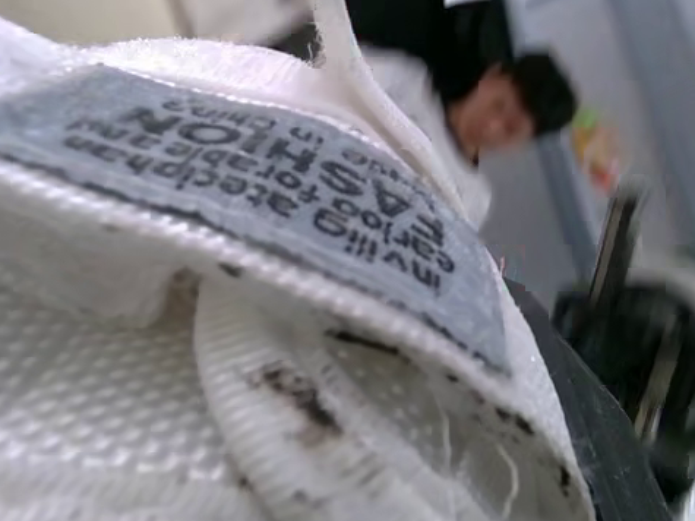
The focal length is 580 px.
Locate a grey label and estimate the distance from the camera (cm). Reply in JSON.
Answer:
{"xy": [283, 195], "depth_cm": 5.4}

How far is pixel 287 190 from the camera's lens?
0.054 m

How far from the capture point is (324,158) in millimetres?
58

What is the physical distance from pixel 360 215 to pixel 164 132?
20mm

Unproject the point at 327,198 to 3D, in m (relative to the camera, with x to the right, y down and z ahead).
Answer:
(-0.002, -0.006, 0.055)

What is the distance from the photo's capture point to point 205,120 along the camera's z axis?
0.058 m

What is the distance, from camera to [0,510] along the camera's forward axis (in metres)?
0.048

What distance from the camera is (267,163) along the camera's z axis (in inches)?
2.18

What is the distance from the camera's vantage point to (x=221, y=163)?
2.13 inches

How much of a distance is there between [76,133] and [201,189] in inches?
0.48

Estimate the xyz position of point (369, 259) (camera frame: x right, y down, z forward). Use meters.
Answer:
(0.002, 0.000, 0.053)

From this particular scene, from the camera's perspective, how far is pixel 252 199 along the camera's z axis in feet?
0.173

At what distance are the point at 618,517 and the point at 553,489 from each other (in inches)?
0.42

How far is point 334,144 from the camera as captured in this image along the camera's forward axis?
0.060m
